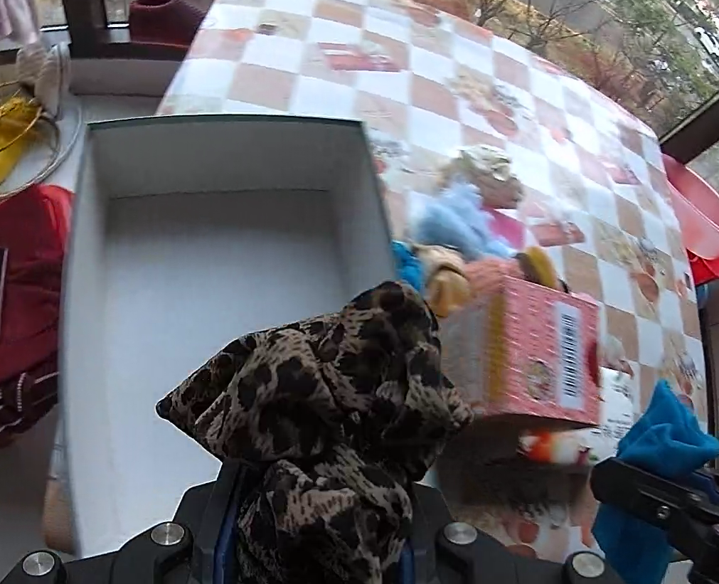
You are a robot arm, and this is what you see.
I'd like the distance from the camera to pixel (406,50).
The depth is 51.9 centimeters.

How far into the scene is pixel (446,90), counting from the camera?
51.4 centimeters.

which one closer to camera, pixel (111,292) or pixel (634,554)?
Should be pixel (634,554).

